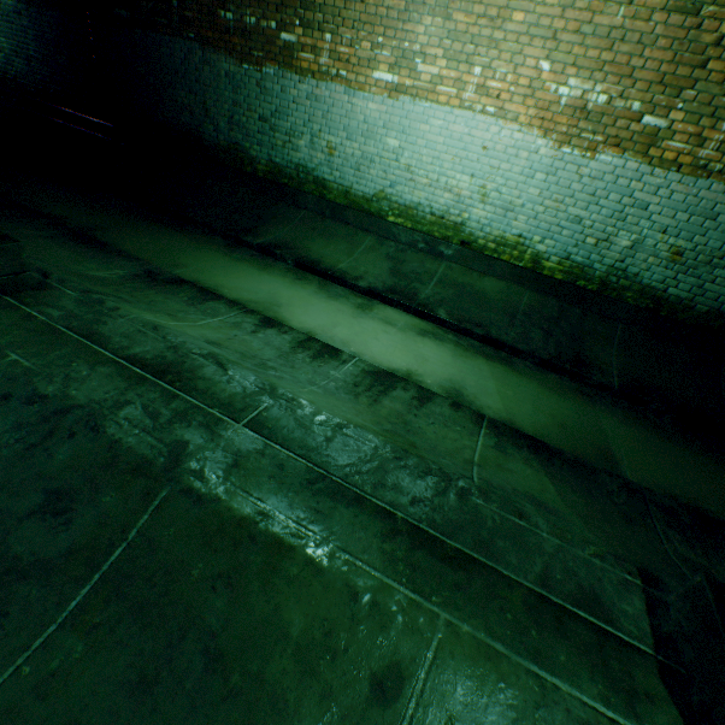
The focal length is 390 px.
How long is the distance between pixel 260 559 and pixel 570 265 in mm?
5425

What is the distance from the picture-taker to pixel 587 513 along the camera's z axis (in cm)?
249

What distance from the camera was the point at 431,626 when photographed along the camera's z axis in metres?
1.45

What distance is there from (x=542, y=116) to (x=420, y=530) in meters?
5.22

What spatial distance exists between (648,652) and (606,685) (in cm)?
29

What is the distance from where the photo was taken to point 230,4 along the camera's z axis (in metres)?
5.70

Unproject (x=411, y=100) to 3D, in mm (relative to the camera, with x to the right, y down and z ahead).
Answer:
(675, -3611, 5272)

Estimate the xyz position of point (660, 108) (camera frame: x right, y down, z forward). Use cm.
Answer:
(333, -283, 425)

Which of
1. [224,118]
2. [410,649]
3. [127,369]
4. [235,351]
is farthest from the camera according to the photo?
[224,118]

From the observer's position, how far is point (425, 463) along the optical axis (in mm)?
2150

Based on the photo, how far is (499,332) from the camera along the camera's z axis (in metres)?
4.82

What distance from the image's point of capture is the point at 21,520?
1642 millimetres

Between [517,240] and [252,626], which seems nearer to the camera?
[252,626]

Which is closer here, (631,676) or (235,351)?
(631,676)

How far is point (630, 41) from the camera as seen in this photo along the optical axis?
4.07m

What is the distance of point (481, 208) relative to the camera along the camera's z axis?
5483mm

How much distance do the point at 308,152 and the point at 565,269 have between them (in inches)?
171

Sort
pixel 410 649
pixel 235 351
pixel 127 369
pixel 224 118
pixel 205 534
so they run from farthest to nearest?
pixel 224 118 → pixel 235 351 → pixel 127 369 → pixel 205 534 → pixel 410 649

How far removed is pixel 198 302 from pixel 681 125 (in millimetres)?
5571

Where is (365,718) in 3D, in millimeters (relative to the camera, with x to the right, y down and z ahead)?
(11, 1206, 1317)

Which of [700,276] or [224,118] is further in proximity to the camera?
[224,118]

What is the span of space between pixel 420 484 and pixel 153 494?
1.26 metres

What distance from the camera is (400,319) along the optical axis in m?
4.81
